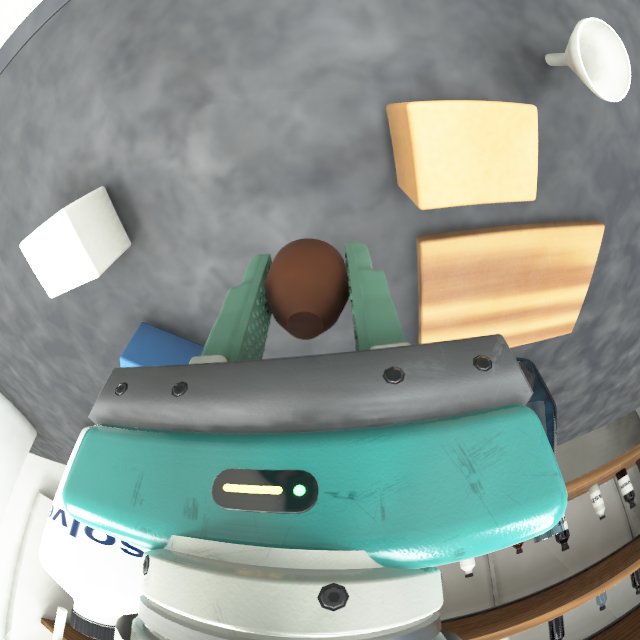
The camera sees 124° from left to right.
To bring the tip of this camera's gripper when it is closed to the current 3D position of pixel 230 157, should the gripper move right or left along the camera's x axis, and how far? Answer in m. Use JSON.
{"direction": "left", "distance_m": 0.057}

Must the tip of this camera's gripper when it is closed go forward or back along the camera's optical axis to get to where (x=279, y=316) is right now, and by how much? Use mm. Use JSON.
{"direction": "back", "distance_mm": 37}

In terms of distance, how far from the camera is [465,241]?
0.199 m

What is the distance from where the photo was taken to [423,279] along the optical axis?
22.3 cm

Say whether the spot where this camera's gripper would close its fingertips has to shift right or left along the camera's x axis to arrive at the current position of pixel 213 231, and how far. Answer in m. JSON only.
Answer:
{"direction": "left", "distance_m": 0.078}

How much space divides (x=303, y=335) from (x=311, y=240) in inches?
1.72

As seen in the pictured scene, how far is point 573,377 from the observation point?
0.339 meters

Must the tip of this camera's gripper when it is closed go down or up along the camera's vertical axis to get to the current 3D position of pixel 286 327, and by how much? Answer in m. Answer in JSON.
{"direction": "down", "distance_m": 0.031}

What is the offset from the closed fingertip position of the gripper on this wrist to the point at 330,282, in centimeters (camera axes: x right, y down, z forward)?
(0.9, 1.4, -3.7)

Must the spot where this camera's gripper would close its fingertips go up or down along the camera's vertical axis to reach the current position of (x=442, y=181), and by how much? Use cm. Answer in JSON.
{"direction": "up", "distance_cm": 4.5}

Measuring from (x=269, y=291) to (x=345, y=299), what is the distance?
0.032 meters

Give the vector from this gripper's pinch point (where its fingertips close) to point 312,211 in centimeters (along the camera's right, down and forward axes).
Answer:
(0.0, -5.0, 5.3)

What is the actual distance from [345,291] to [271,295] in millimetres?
30

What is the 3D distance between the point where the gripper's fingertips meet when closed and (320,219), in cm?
7.3

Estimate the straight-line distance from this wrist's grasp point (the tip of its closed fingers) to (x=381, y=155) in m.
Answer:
0.098

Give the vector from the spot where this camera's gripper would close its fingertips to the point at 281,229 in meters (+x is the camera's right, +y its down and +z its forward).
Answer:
(-0.024, -0.039, 0.062)

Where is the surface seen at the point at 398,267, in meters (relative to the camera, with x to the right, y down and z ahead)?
(0.064, -0.043, 0.232)

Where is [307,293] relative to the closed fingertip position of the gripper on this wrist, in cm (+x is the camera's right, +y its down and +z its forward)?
(0.1, 1.9, -4.2)

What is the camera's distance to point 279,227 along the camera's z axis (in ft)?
0.693

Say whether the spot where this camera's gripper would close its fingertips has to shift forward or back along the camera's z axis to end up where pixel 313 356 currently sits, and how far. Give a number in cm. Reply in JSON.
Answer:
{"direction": "back", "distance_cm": 8.2}
